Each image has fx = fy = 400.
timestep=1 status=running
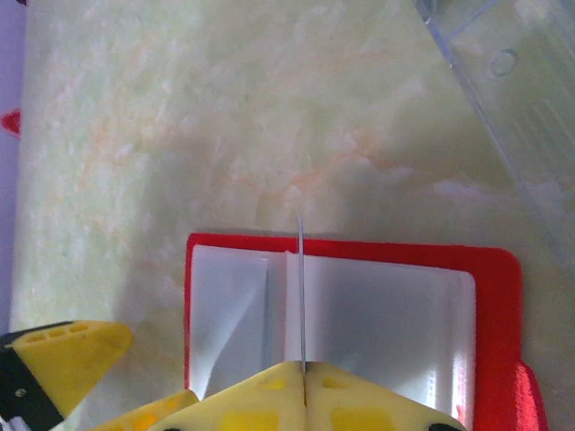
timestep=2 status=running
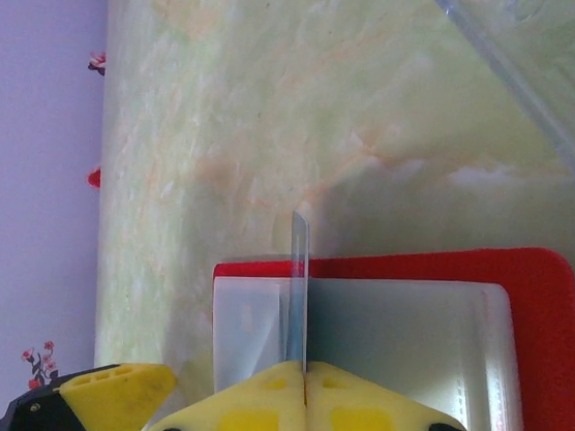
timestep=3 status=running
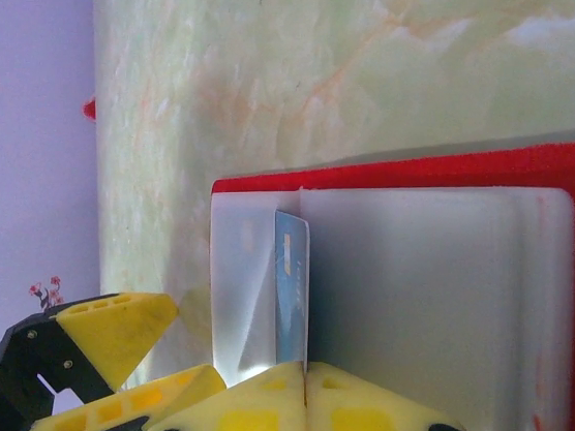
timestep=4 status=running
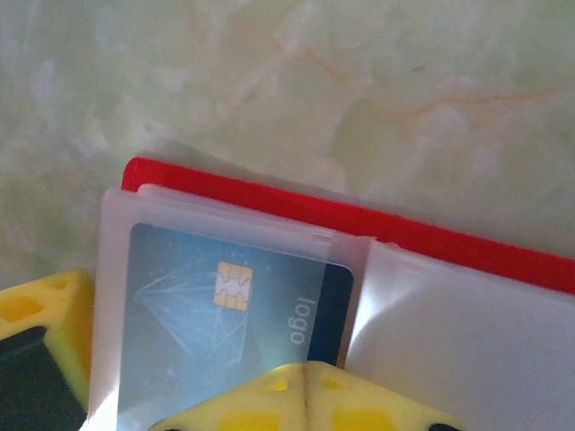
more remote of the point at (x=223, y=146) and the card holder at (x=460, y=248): the point at (x=223, y=146)
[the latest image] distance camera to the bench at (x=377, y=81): 8.7 cm
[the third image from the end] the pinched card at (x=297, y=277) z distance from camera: 13.3 cm
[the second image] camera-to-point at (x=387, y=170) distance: 11.4 cm
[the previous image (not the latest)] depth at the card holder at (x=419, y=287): 8.7 cm
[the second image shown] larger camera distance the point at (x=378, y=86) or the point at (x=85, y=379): the point at (x=85, y=379)
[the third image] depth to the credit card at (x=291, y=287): 12.4 cm
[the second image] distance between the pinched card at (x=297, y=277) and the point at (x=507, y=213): 6.9 cm
